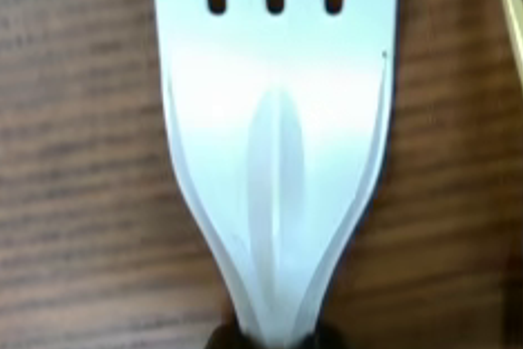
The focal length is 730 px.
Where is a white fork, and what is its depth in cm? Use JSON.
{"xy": [276, 79], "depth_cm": 8.6}
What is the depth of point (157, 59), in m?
0.090
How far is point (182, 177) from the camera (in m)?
0.091
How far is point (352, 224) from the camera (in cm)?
9.0
